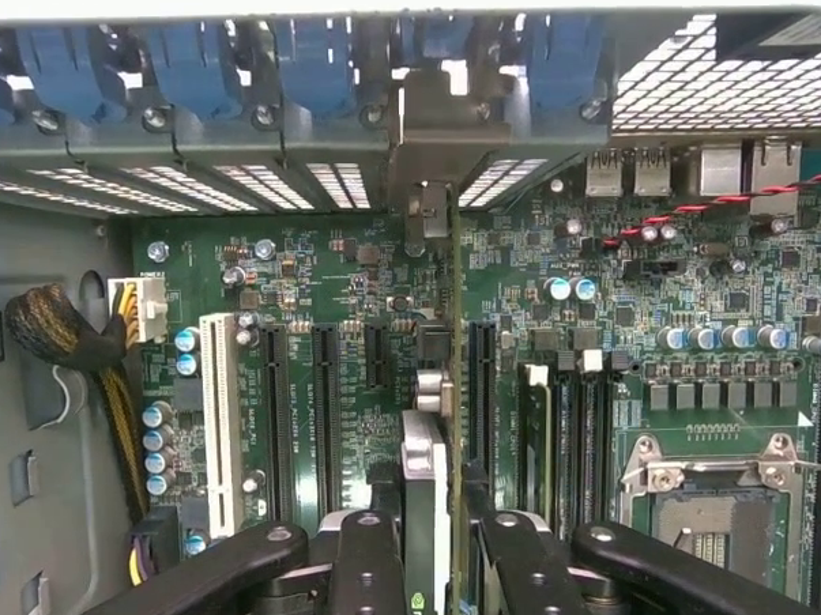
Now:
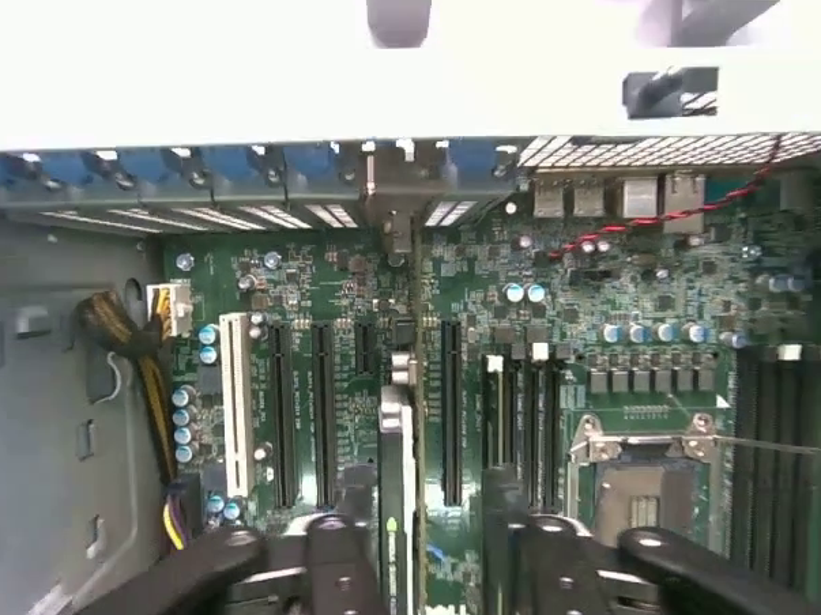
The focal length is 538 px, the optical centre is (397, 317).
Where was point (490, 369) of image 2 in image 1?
[532, 382]
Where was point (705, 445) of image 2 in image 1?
[786, 472]
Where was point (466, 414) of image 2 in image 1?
[499, 434]
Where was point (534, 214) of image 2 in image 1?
[586, 192]
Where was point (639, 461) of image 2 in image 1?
[704, 491]
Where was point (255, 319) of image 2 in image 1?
[243, 320]
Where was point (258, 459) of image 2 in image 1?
[247, 490]
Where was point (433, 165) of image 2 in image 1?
[495, 100]
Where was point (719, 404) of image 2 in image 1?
[801, 423]
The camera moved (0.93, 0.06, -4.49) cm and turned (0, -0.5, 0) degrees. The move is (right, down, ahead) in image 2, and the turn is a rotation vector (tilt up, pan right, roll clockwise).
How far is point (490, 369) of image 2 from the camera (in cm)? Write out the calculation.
Same point in image 1: (532, 382)
Lens distortion: small
Without the rotation = (532, 382) rotated by (0, 0.5, 0) degrees = (537, 382)
Parallax in x = 537 - 490 = 47 px
Pixels from centre = 537 - 397 = 140 px
Depth = (focal length · move right - pixels from centre · move ahead) / parallax = (538 · 0.93 - 140 · (-4.49)) / 47 = (500.34 - (-628.6)) / 47 = 1128.94 / 47 = 24.0 cm
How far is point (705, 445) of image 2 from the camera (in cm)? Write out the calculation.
Same point in image 1: (786, 472)
Lens distortion: small
Without the rotation = (786, 472) rotated by (0, 0.5, 0) degrees = (793, 473)
Parallax in x = 793 - 705 = 88 px
Pixels from centre = 793 - 397 = 396 px
Depth = (focal length · move right - pixels from centre · move ahead) / parallax = (538 · 0.93 - 396 · (-4.49)) / 88 = (500.34 - (-1778.04)) / 88 = 2278.38 / 88 = 25.9 cm
